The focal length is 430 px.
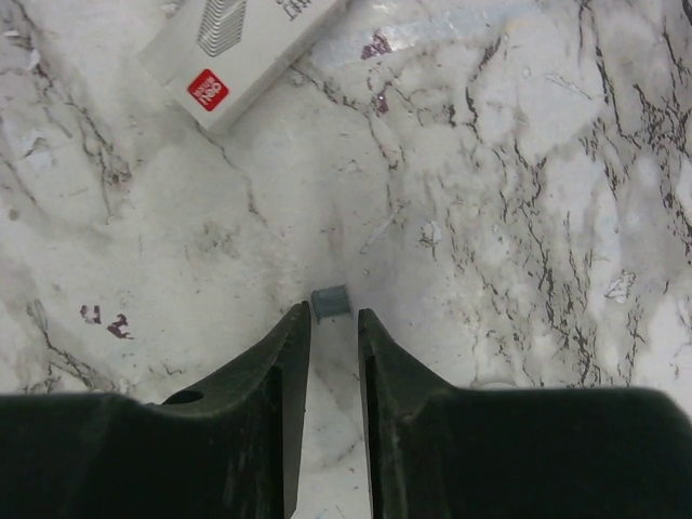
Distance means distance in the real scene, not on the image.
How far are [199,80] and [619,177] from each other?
0.13 m

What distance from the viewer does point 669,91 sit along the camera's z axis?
0.13 m

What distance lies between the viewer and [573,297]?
148 mm

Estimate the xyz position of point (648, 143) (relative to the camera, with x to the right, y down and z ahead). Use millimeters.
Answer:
(96, -38, 134)

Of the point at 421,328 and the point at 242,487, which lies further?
the point at 421,328

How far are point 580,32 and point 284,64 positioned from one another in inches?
3.54

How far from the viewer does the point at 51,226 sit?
0.15m

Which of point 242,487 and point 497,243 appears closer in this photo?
point 242,487

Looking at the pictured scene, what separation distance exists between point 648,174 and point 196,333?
0.546ft

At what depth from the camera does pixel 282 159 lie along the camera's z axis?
5.58 inches

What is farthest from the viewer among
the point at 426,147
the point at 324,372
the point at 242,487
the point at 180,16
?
the point at 324,372

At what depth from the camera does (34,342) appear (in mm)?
165

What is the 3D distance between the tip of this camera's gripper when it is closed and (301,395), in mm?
28

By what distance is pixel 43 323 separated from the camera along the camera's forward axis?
162 millimetres

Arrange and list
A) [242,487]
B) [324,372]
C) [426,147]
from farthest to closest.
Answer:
[324,372], [426,147], [242,487]

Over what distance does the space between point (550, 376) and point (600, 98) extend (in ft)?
0.32

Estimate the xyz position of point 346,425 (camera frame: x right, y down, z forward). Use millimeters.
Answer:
(-1, 64, 166)

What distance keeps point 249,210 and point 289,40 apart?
56 millimetres

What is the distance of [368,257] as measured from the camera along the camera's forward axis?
14.9 cm

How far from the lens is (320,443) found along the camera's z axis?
0.17 metres

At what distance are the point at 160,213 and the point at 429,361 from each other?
111 millimetres

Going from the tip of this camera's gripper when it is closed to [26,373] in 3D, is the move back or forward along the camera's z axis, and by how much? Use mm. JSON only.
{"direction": "forward", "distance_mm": 19}

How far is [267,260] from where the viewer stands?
15.1cm

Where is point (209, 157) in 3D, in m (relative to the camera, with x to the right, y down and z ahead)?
(-0.047, -0.036, 0.143)

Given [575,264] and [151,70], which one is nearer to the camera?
[151,70]

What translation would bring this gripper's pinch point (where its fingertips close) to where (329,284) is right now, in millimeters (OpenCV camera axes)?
(-1, -11, 3)

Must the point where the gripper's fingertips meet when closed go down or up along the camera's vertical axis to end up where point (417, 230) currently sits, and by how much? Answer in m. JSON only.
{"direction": "up", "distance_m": 0.030}
